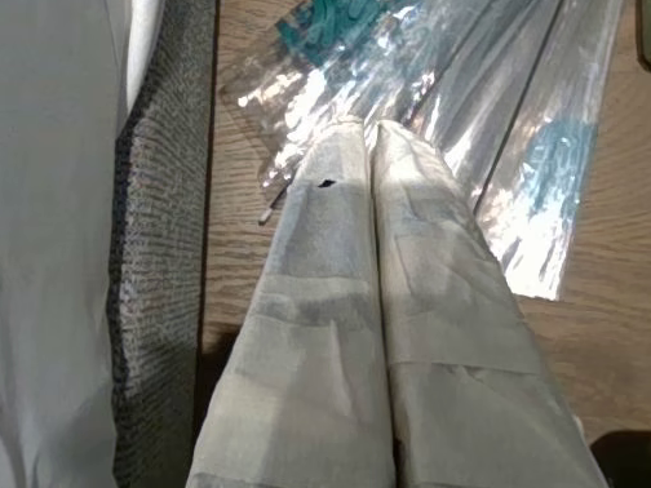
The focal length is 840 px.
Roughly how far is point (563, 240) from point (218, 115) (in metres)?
0.28

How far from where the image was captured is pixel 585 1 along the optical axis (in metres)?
0.64

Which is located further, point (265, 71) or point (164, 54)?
point (265, 71)

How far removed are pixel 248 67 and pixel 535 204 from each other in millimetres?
239

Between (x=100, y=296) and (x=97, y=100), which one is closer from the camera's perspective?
(x=97, y=100)

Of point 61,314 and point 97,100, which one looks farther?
point 97,100

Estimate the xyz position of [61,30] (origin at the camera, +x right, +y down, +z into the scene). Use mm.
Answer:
(-71, -56, 215)

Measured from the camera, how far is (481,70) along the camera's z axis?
0.62 meters

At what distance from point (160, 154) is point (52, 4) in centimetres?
15.7

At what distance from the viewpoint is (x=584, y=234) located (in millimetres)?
652

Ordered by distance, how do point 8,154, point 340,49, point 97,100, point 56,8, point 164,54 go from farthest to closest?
1. point 340,49
2. point 164,54
3. point 97,100
4. point 56,8
5. point 8,154

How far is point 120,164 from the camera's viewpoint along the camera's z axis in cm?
32.5

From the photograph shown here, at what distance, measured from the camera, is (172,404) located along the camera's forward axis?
1.376ft

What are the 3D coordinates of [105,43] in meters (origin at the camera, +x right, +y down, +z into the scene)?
(-0.070, -0.063, 0.256)

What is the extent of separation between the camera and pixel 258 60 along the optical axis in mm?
605

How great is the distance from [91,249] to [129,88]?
2.68 inches

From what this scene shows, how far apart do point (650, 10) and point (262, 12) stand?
29.6 centimetres

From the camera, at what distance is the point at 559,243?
0.64 metres

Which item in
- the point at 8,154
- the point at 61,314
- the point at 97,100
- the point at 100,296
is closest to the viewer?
the point at 8,154

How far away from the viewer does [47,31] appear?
0.20 metres

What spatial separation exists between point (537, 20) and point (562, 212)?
0.479ft

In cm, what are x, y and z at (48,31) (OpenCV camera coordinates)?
(-7.1, -5.4, 20.6)

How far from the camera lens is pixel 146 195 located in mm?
343
